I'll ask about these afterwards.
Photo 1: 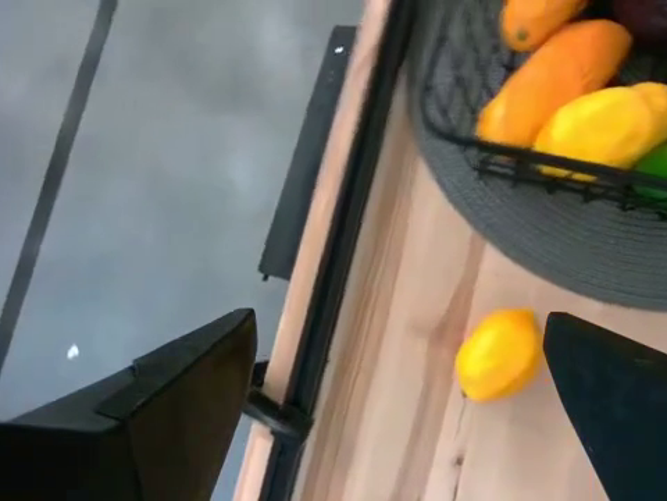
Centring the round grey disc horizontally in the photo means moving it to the left.
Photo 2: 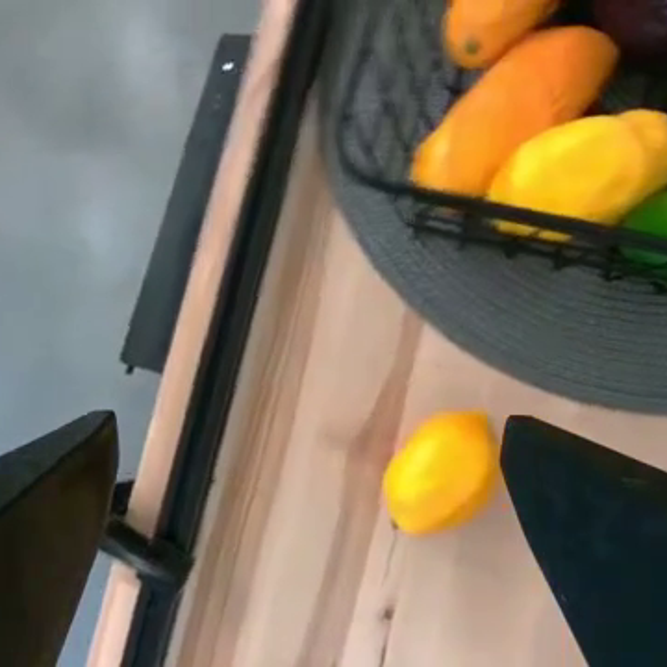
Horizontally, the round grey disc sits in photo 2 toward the right.
